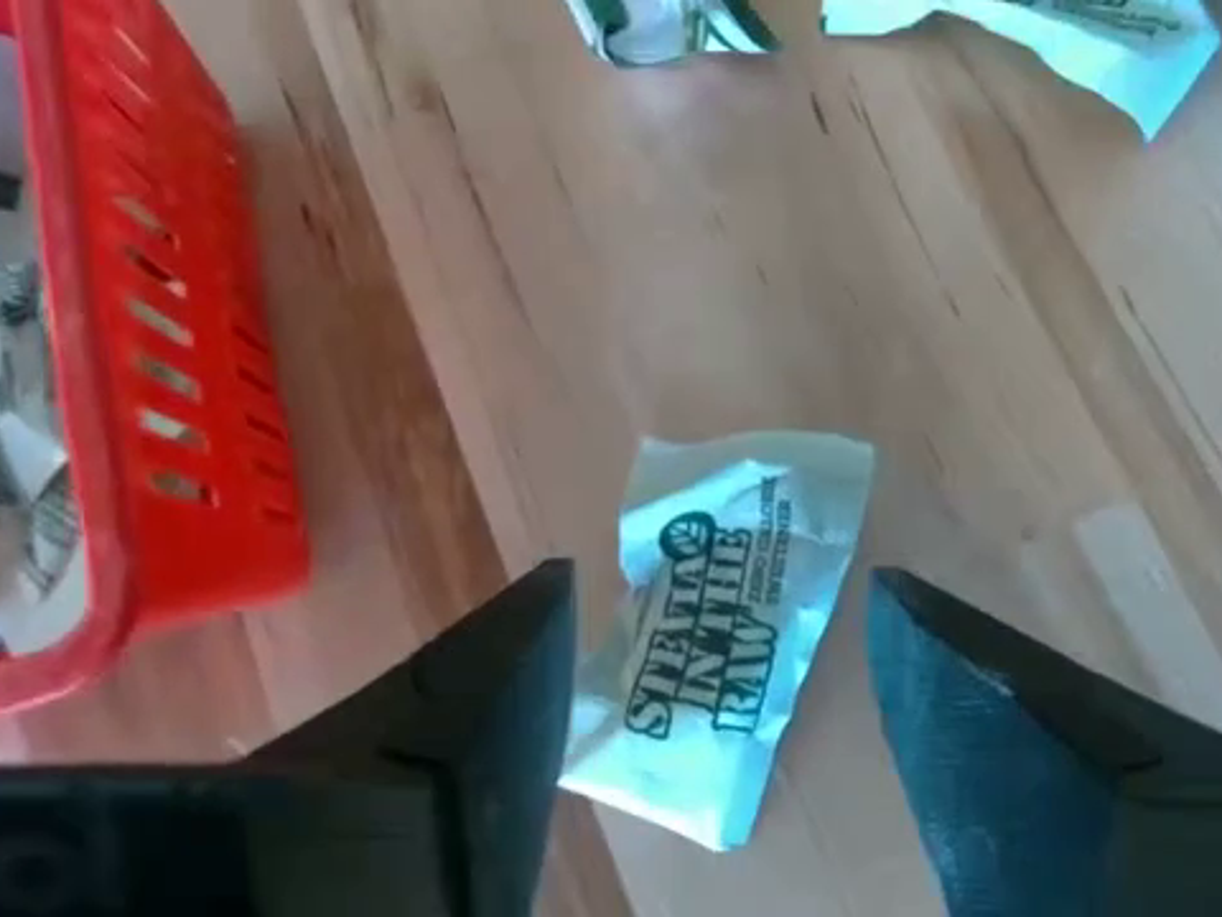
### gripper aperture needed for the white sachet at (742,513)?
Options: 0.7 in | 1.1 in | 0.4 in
1.1 in

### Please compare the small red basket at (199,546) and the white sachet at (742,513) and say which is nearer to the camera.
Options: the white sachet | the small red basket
the small red basket

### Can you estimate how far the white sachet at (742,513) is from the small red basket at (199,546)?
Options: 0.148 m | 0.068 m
0.068 m

